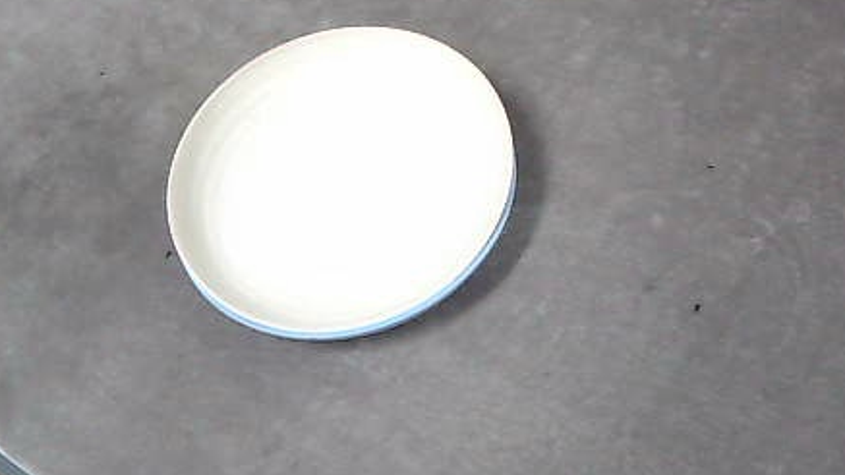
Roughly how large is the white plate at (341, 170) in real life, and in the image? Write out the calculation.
Physical size ≈ 20.1 cm
Opposite edges: (181, 263), (501, 104)
Apparent size = sqrt((501 - 181)^2 + (263 - 104)^2) = 357 px
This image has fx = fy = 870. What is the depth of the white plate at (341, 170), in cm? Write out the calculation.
Distance from the camera = focal length * physical size / apparent size = 870 * 20.1 / 357 = 49.0 cm
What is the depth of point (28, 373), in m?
0.523
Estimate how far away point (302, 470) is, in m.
0.449
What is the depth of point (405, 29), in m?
0.582
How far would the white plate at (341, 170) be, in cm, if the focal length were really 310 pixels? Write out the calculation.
Distance from the camera = focal length * physical size / apparent size = 310 * 20.1 / 357 = 17.5 cm
